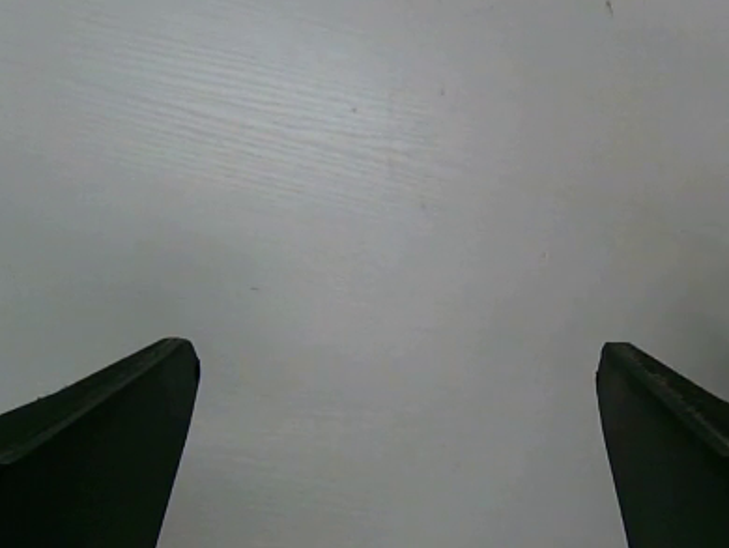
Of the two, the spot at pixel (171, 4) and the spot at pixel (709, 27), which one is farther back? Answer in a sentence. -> Between the spot at pixel (709, 27) and the spot at pixel (171, 4), the one that lies farther from the camera is the spot at pixel (709, 27).
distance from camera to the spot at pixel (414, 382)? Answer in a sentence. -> Measured from the camera, the spot at pixel (414, 382) is 18.1 inches away.
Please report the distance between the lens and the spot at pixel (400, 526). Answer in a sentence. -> Seen from the camera, the spot at pixel (400, 526) lies at a depth of 18.2 inches.
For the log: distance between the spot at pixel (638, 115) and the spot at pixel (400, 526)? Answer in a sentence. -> The vector from the spot at pixel (638, 115) to the spot at pixel (400, 526) has a length of 12.5 inches.
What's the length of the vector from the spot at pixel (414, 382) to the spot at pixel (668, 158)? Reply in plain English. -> Straight-line distance, the spot at pixel (414, 382) to the spot at pixel (668, 158): 9.4 inches.
